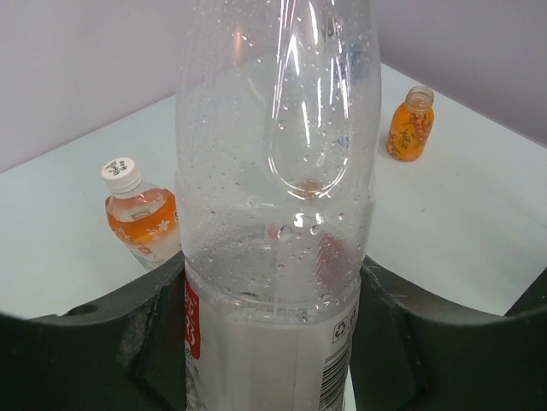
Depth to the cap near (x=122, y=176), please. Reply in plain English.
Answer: From the viewpoint of this photo, the cap near (x=122, y=176) is 28.2 cm away.
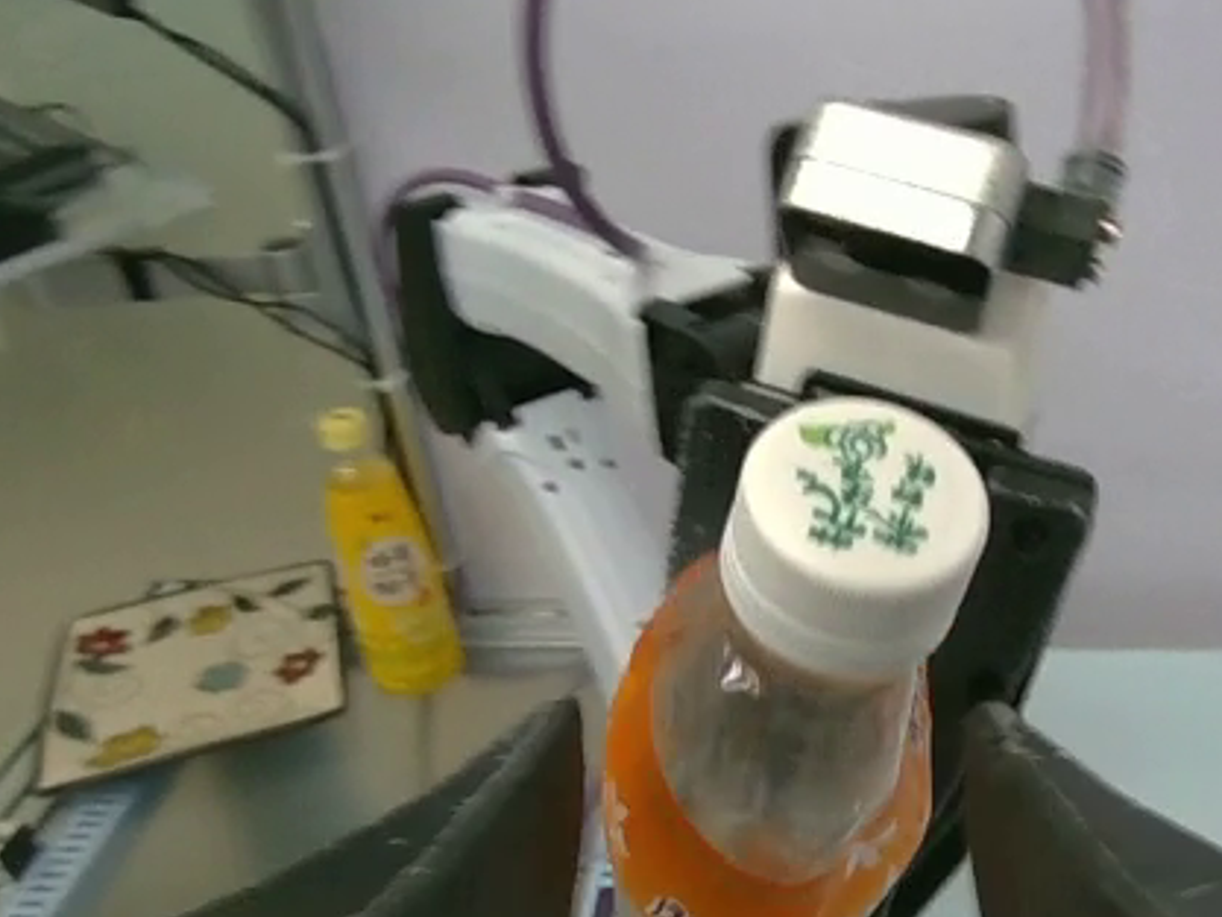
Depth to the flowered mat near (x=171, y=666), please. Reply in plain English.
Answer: From the viewpoint of this photo, the flowered mat near (x=171, y=666) is 88.1 cm away.
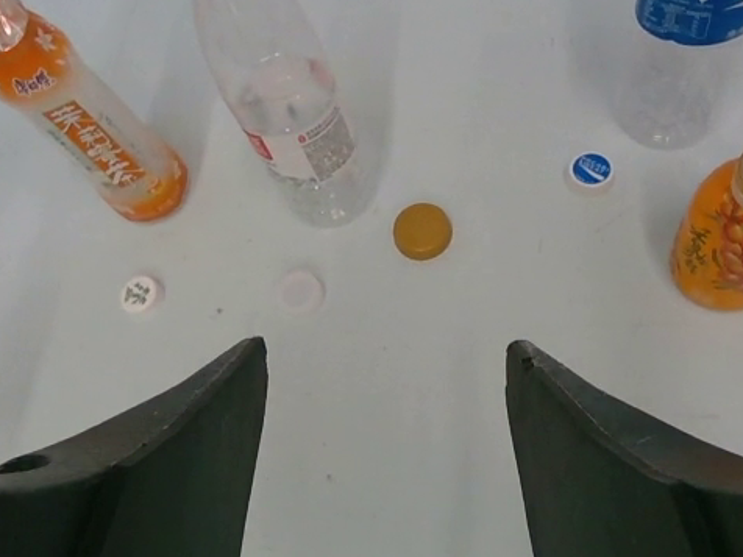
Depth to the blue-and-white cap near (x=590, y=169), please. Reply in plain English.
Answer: From the viewpoint of this photo, the blue-and-white cap near (x=590, y=169) is 41.1 cm away.
